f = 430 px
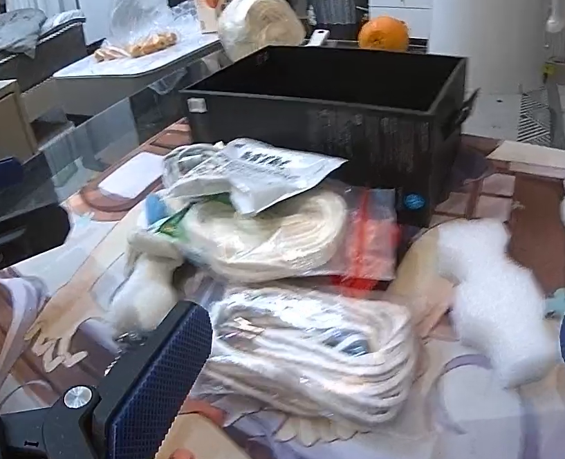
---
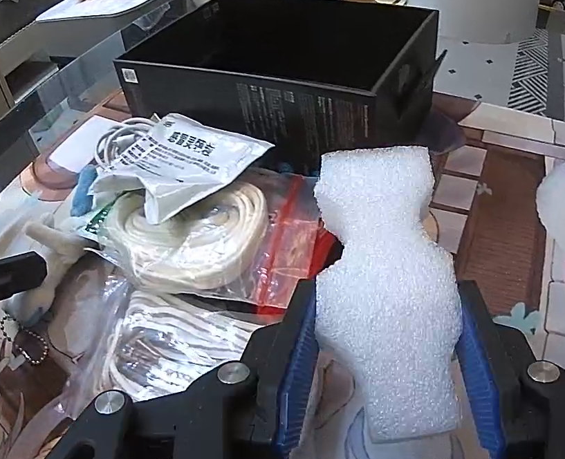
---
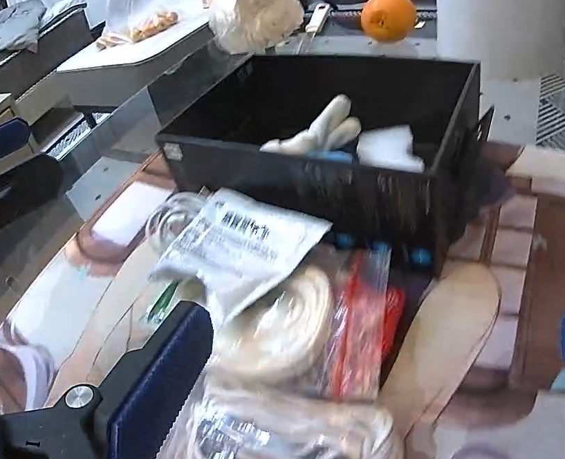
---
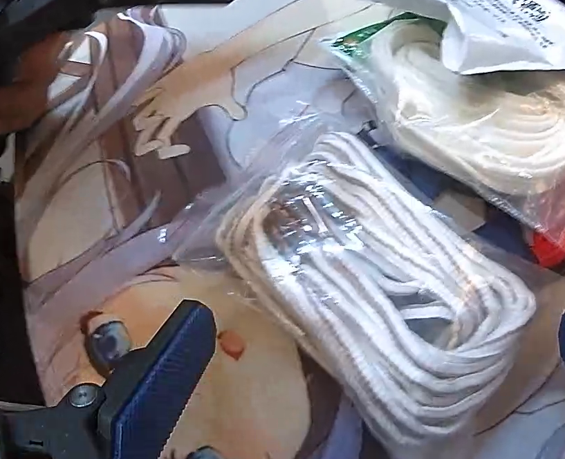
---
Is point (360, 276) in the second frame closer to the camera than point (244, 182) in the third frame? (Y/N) Y
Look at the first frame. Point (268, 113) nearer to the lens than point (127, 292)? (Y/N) N
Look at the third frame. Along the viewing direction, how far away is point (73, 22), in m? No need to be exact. 1.66
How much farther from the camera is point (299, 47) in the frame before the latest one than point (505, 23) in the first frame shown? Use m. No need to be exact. 0.15
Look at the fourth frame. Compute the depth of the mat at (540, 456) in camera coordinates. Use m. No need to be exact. 0.10
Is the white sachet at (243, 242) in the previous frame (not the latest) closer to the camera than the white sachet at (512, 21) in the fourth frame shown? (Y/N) N
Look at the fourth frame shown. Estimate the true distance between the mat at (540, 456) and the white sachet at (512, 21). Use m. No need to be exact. 0.14
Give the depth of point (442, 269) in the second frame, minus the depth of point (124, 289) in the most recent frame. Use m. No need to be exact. -0.05
